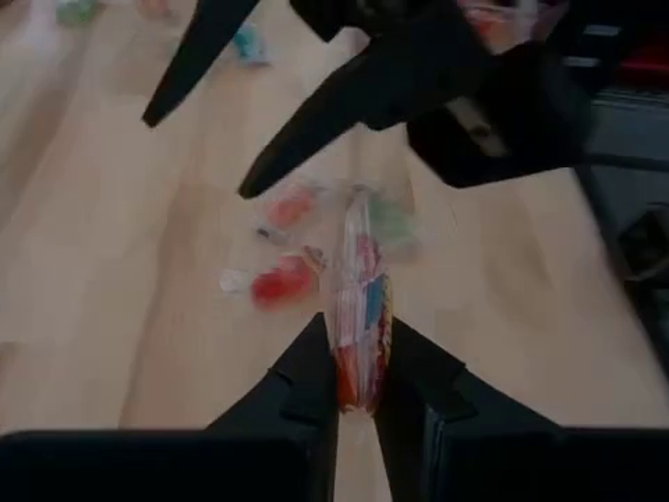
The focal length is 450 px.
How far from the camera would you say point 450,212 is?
364mm

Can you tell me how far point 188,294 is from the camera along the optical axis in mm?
286

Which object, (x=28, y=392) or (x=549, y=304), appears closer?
(x=28, y=392)

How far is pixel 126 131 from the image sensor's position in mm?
364

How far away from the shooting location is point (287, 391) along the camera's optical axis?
0.218ft

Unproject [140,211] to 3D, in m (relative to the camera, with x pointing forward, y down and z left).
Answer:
(0.319, -0.029, 0.141)

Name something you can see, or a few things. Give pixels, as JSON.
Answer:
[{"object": "wrapped candy", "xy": [360, 314]}]

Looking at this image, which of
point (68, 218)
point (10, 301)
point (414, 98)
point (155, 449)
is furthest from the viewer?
point (68, 218)

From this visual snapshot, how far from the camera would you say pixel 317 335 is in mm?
90

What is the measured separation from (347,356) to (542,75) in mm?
119

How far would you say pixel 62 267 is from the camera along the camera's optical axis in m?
0.283

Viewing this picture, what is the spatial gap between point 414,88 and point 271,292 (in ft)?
0.615

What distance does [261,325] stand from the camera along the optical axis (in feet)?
0.925

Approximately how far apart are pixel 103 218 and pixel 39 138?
0.344ft

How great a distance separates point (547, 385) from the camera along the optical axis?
0.947 ft

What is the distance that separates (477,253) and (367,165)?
0.114 meters

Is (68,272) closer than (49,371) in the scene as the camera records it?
No

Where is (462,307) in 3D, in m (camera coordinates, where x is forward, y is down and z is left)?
(0.313, 0.038, -0.086)
